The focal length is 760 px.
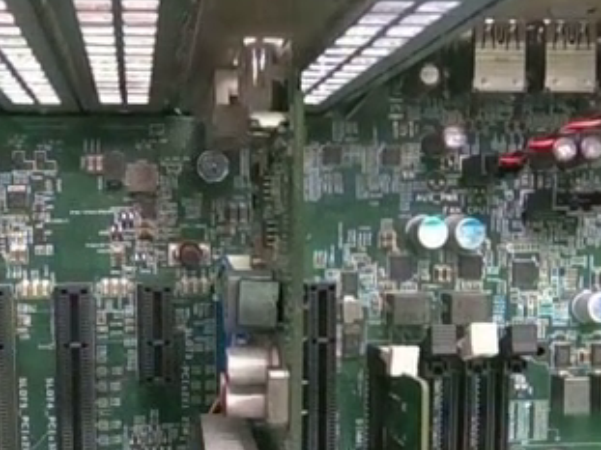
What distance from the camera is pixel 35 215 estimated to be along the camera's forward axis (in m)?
0.186

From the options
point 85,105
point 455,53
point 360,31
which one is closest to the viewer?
point 360,31

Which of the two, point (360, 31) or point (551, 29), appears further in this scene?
point (551, 29)

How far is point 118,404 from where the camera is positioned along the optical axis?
0.621 ft

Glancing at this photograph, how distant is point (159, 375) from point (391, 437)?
0.194 feet

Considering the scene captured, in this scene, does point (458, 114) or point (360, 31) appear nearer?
point (360, 31)

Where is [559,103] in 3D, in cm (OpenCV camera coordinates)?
(6.7, -3.1, 21.4)

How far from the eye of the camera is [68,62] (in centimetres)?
13.4

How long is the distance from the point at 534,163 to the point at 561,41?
0.099 ft

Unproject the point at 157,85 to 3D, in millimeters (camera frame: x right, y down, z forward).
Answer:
(-30, -29, 159)

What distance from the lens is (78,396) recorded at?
18.3 centimetres

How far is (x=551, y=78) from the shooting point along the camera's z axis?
198 millimetres

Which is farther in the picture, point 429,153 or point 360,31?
point 429,153

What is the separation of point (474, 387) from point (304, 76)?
0.320 ft

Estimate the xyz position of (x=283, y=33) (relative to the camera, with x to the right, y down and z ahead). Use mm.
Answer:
(-3, -27, 111)

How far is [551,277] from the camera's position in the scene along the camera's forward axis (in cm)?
21.4

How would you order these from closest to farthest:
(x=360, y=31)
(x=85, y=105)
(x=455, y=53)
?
1. (x=360, y=31)
2. (x=85, y=105)
3. (x=455, y=53)

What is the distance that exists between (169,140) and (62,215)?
0.033 metres

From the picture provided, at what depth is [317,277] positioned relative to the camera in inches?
7.91

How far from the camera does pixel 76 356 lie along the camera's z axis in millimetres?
183

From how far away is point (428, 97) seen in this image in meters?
0.206

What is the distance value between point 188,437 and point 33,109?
0.301ft

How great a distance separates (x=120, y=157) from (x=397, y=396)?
0.091 m
